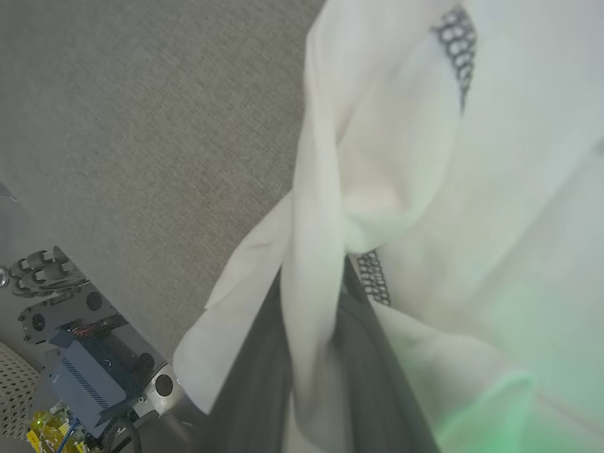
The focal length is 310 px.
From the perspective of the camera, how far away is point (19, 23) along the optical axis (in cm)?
15.1

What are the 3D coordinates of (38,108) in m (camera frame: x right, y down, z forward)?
(-0.133, -0.060, 0.151)

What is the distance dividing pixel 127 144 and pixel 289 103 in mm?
77

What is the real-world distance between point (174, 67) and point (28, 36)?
0.307 ft

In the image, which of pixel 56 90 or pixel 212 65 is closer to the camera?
pixel 212 65

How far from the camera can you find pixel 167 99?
0.131m

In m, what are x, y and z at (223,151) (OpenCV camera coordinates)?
(-0.032, -0.031, 0.127)

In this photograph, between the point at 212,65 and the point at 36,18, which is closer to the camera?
the point at 212,65

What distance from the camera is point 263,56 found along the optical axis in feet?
0.391

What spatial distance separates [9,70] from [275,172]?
0.158 metres

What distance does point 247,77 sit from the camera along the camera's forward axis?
0.121 m

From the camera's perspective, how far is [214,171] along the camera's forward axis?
12.9 centimetres

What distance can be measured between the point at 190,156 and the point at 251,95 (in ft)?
0.118

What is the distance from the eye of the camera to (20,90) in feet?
0.504

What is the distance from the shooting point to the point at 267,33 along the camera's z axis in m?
0.118

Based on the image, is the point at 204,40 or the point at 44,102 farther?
the point at 44,102

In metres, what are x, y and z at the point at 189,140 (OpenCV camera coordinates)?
(-0.047, -0.036, 0.130)

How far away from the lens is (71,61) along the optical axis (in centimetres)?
14.3

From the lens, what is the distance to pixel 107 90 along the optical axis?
13.9 centimetres

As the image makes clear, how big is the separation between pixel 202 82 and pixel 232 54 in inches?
0.66
